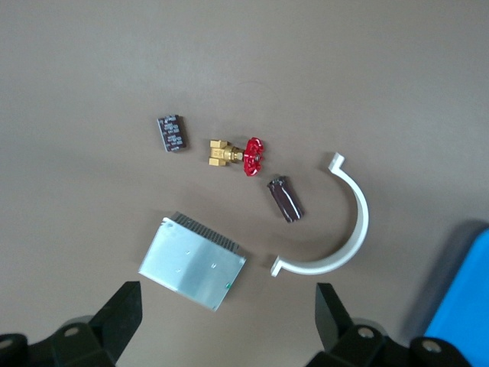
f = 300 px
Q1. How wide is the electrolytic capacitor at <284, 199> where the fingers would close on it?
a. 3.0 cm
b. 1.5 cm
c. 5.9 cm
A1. a. 3.0 cm

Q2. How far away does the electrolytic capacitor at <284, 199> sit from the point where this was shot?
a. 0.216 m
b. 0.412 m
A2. b. 0.412 m

